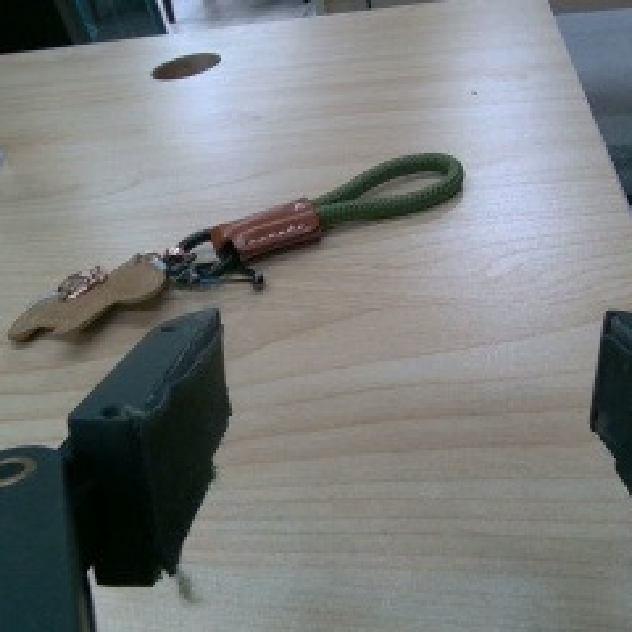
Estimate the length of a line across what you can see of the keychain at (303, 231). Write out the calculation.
Real span ≈ 17.6 cm
Opposite edges: (12, 336), (461, 175)
Span in pixels = √((461 - 12)² + (336 - 175)²) = 477 px
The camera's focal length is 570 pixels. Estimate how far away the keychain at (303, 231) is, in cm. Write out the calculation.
Depth = focal length · real span / span in pixels = 570 · 17.6 / 477 = 21.0 cm
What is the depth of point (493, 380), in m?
0.16
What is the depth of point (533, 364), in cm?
16.1
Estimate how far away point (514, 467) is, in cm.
13.8
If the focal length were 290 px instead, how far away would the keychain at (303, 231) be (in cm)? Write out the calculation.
Depth = focal length · real span / span in pixels = 290 · 17.6 / 477 = 10.7 cm
